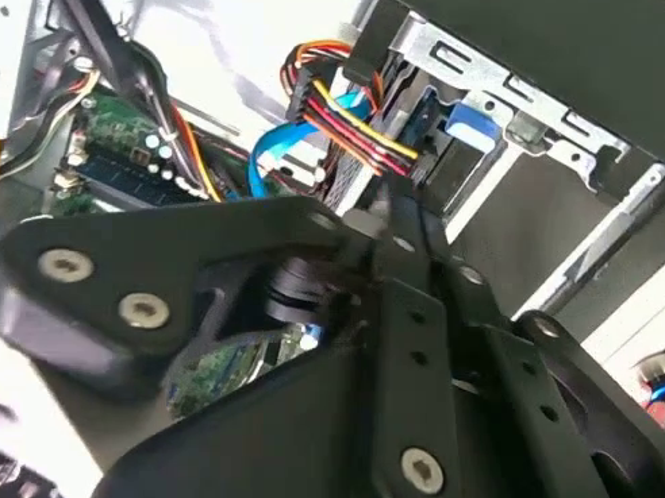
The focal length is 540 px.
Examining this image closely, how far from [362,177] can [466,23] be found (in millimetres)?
73

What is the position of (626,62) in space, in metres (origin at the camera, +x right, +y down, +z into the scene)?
(0.082, -0.052, 0.143)

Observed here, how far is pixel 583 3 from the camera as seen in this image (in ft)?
0.444

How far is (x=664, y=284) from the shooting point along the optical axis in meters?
0.392

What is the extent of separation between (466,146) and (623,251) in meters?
0.065

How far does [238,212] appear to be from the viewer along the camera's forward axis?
0.105 m

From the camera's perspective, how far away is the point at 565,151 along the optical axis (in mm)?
175

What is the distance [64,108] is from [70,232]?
0.286 meters

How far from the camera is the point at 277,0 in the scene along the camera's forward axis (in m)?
0.305

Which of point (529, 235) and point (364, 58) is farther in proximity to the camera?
point (529, 235)

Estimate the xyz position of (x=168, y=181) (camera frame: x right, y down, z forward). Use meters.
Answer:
(-0.105, -0.044, 0.352)

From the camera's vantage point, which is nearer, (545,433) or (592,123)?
(545,433)

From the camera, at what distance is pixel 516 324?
121mm

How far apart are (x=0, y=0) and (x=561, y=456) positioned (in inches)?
7.33

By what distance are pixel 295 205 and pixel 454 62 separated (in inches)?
2.83

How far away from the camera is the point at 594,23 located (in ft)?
0.453

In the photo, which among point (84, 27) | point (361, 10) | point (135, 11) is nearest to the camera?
point (361, 10)

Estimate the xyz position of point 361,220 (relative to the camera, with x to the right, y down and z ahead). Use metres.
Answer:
(0.007, -0.007, 0.130)

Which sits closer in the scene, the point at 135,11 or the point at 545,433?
the point at 545,433

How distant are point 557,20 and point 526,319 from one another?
0.267 feet

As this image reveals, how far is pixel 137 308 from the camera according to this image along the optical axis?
0.246 feet

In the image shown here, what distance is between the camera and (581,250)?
18.6cm

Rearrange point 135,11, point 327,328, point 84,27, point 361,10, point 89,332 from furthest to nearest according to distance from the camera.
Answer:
point 135,11 → point 84,27 → point 361,10 → point 327,328 → point 89,332
